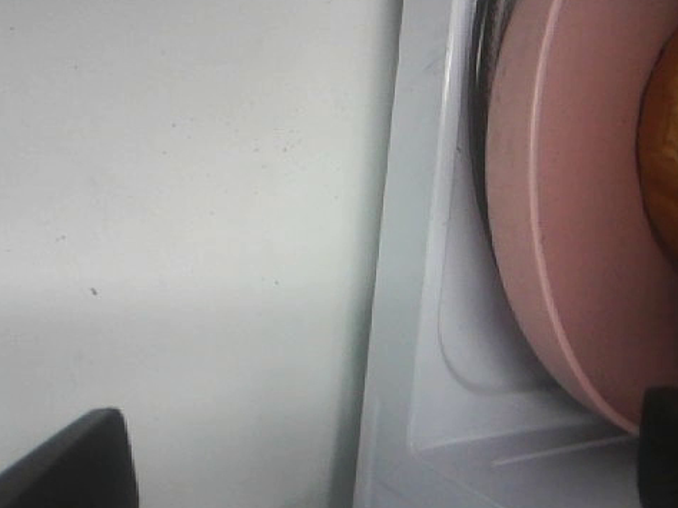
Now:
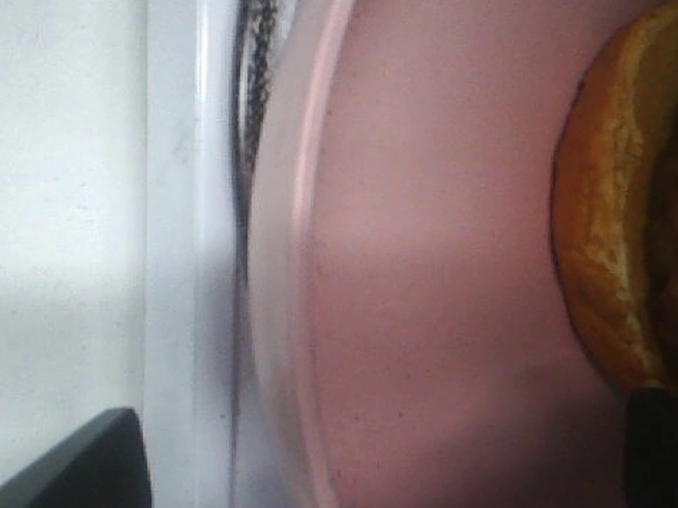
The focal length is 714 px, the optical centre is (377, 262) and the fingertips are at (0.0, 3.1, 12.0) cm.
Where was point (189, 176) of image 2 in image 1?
[438, 83]
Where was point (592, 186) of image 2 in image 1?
[670, 109]
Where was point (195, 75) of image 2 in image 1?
[449, 21]
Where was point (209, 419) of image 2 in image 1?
[439, 223]
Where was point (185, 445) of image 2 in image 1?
[421, 240]
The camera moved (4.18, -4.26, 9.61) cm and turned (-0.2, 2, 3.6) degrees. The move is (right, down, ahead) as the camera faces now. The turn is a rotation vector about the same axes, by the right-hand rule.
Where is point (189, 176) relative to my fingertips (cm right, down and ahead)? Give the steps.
Match in image 1: (438, 83)
Lens distortion: small
Corrected for the turn = (438, 83) rotated by (0.2, -2, -3.6) degrees = (402, 78)
Disparity in x = 402 − 189 = 213 px
Pixels from centre = 402 − 377 = 25 px
Depth = (focal length × move right − pixels from centre × move ahead) ÷ disparity = (714 × 4.18 − 25 × 9.61) ÷ 213 = (2984.52 − 240.25) ÷ 213 = 2744.27 ÷ 213 = 12.9 cm
Right of the camera = (x − centre x) × depth ÷ focal length = (189 − 377) × 12.9 ÷ 714 = -3.4 cm
Down from the camera = (y − centre y) × depth ÷ focal length = (176 − 262) × 12.9 ÷ 714 = -1.6 cm
Offset = (right, down, depth) − fingertips = (-3.4, -1.6, 12.9) − (0.0, 3.1, 12.0) = (-3.4, -4.7, 0.9) cm
If I closed now, would that point be between the fingertips? no
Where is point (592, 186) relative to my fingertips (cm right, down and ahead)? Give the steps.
Match in image 1: (670, 109)
Lens distortion: small
Corrected for the turn = (670, 109) rotated by (0.2, -2, -3.6) degrees = (631, 91)
Disparity in y = 91 − 186 = -95 px
Pixels from centre = 91 − 262 = -171 px
Depth = (focal length × move down − pixels from centre × move ahead) ÷ disparity = (714 × (-4.26) − (-171) × 9.61) ÷ (-95) = (-3041.64 − (-1643.31)) ÷ (-95) = -1398.33 ÷ (-95) = 14.7 cm
Right of the camera = (x − centre x) × depth ÷ focal length = (592 − 377) × 14.7 ÷ 714 = 4.4 cm
Down from the camera = (y − centre y) × depth ÷ focal length = (186 − 262) × 14.7 ÷ 714 = -1.6 cm
Offset = (right, down, depth) − fingertips = (4.4, -1.6, 14.7) − (0.0, 3.1, 12.0) = (4.4, -4.7, 2.7) cm
If I closed now, would that point be between the fingertips? no
